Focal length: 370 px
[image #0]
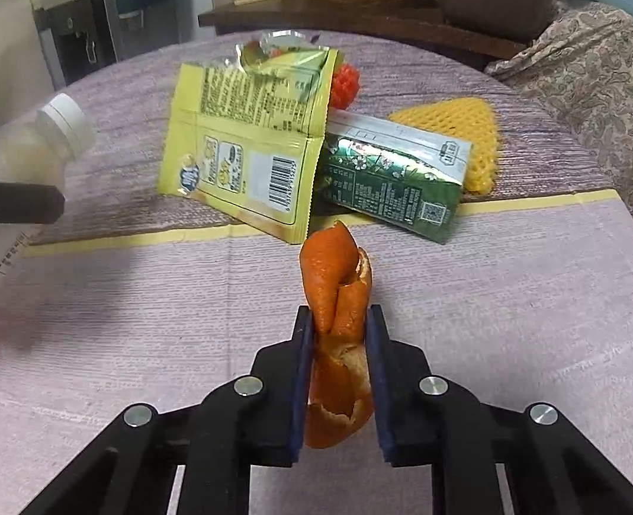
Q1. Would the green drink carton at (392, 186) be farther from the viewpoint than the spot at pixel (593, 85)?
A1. No

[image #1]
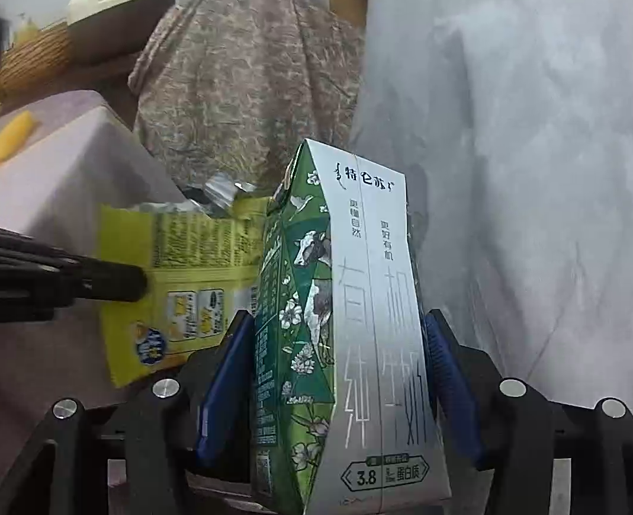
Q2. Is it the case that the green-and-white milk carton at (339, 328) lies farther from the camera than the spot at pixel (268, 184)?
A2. No

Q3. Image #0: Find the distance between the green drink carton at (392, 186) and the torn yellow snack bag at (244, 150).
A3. 9 cm

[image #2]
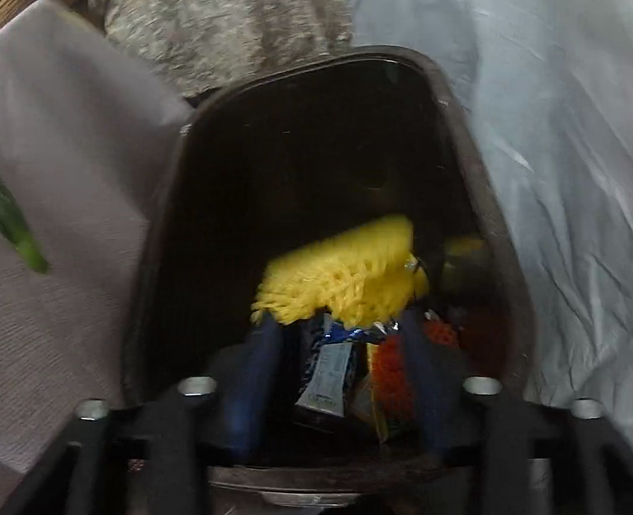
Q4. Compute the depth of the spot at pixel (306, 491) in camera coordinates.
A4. 11 cm

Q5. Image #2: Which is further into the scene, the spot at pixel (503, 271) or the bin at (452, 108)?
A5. The bin at (452, 108)

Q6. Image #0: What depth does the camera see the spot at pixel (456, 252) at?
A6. 20 cm

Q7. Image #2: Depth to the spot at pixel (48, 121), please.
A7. 17 cm

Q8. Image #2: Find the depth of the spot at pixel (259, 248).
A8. 37 cm

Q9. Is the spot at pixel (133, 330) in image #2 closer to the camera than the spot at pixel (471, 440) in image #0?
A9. No

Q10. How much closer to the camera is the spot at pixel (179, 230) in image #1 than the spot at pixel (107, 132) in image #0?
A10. 13 cm

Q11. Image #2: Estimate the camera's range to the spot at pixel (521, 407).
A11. 7 cm

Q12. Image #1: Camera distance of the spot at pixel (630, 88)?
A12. 11 cm

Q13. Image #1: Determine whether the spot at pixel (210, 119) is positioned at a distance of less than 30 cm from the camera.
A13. No

